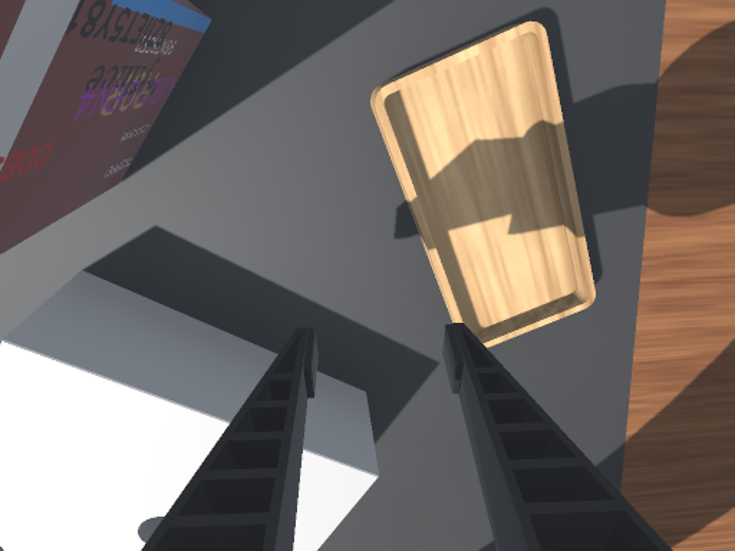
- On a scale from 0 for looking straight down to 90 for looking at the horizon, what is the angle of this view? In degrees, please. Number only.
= 26
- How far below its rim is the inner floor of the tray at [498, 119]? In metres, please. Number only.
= 0.011
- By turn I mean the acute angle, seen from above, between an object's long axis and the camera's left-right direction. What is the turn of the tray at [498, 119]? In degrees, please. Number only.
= 68
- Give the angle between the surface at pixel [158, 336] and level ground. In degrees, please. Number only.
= 90
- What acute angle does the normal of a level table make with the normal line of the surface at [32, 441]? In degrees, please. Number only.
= 0
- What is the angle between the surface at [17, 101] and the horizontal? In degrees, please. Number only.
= 90
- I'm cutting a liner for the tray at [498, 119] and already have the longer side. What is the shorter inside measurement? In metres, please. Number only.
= 0.059
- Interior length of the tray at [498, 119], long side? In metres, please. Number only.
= 0.120
